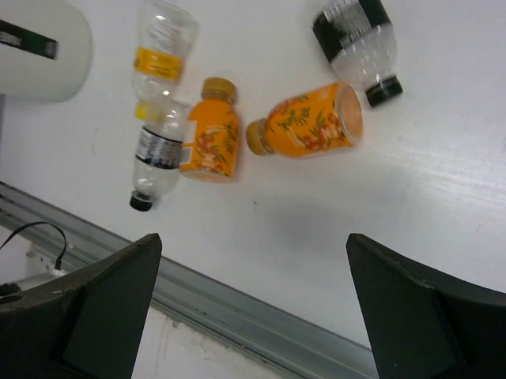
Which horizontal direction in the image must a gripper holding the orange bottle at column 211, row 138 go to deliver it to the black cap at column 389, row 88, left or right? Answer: right
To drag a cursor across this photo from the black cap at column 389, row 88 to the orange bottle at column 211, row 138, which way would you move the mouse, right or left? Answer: left
